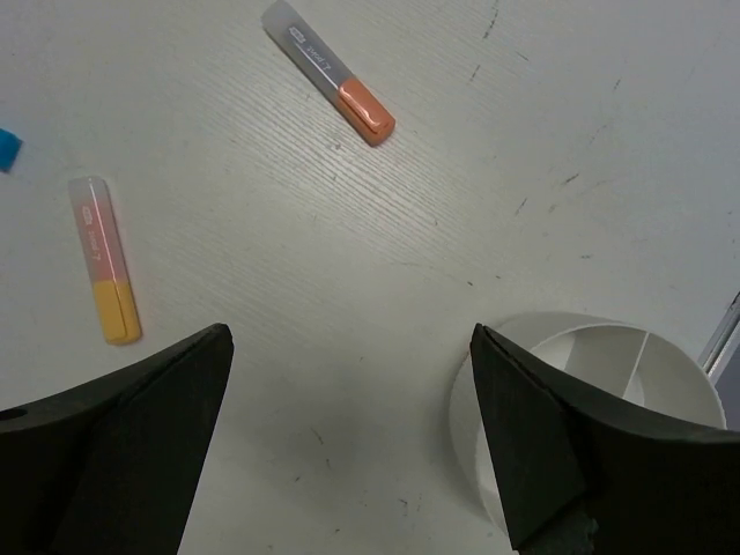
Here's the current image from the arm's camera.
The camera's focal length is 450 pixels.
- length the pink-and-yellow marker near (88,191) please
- 11.8 cm
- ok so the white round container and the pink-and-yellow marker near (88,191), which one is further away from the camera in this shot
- the pink-and-yellow marker
